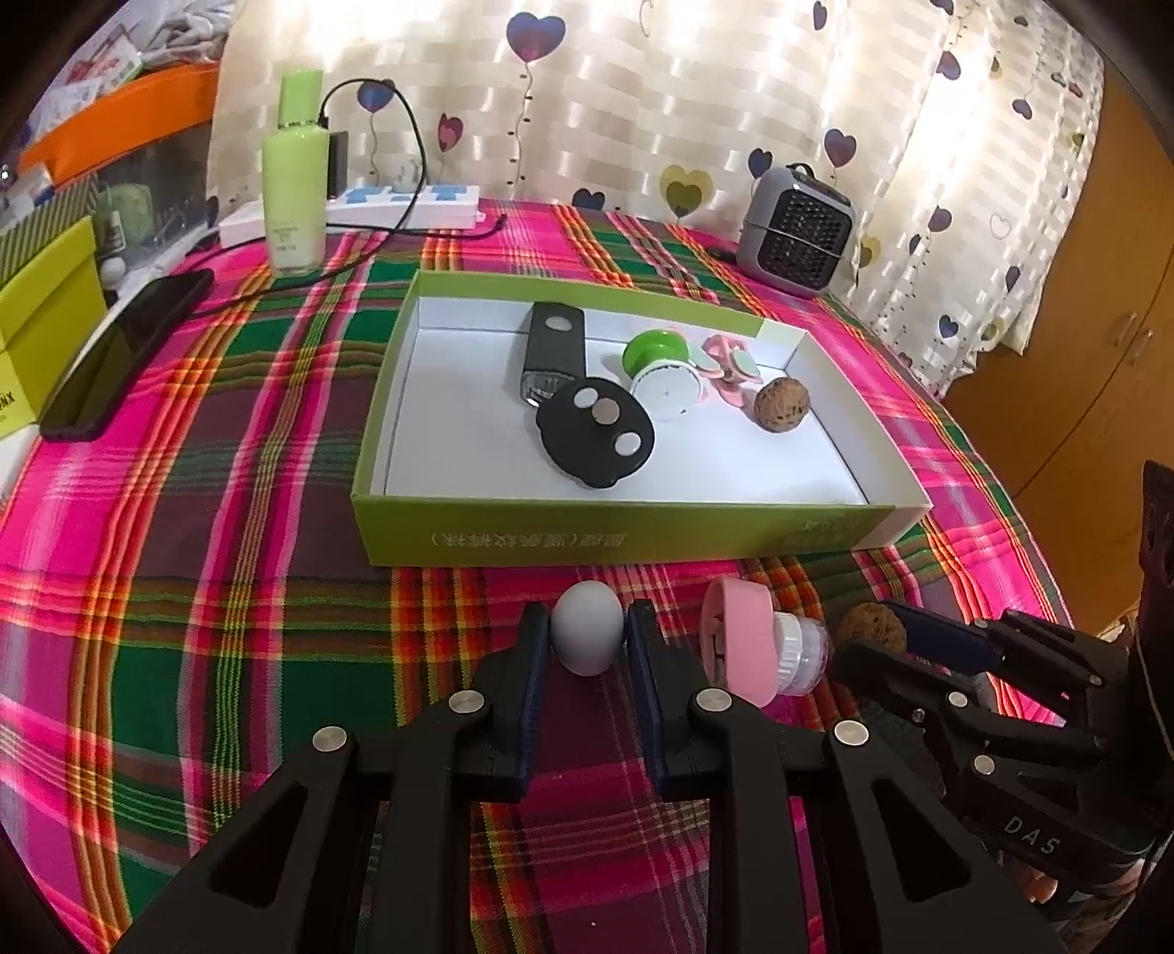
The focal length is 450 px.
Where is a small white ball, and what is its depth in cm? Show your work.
Position in the image: (588, 614)
Edges: (587, 580), (587, 676)
Apparent span = 676 - 580 = 96 px
True span ≈ 2.6 cm
Distance = focal length * true span / apparent span = 450 * 2.6 / 96 = 12.2 cm
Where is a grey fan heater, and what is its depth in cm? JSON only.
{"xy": [797, 230], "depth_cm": 35.7}
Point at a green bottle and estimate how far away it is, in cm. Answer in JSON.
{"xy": [287, 223], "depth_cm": 20.8}
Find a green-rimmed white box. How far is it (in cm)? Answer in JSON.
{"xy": [458, 481], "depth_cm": 16.2}
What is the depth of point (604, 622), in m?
0.113
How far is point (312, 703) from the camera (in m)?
0.102
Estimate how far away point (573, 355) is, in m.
0.191
